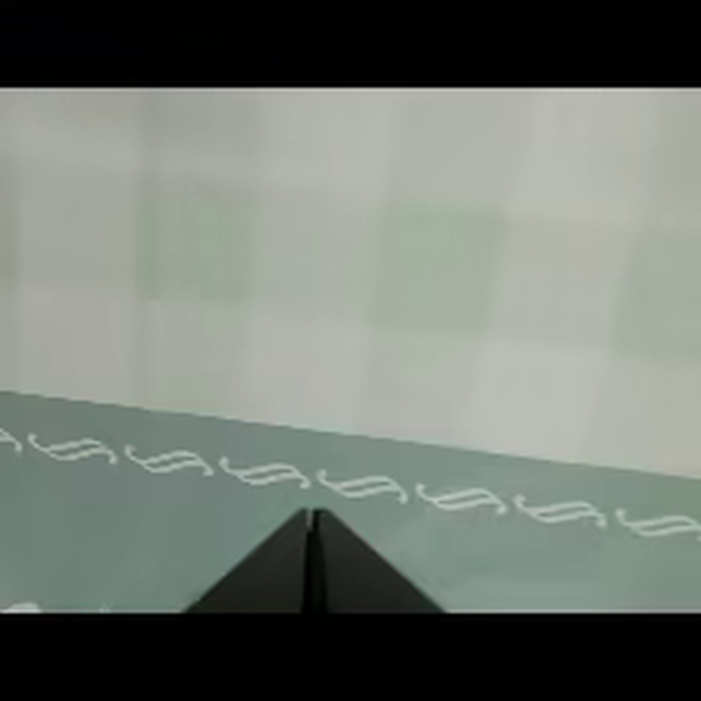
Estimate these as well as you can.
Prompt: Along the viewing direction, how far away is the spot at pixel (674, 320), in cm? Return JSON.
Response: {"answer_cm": 24.1}

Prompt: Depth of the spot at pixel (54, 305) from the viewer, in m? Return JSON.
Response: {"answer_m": 0.252}

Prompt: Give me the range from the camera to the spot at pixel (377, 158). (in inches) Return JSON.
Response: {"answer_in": 9.1}

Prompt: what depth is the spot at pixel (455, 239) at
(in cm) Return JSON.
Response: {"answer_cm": 23.7}

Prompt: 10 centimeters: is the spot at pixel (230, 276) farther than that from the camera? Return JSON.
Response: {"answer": true}

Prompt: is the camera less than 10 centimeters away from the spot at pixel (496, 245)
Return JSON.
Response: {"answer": false}

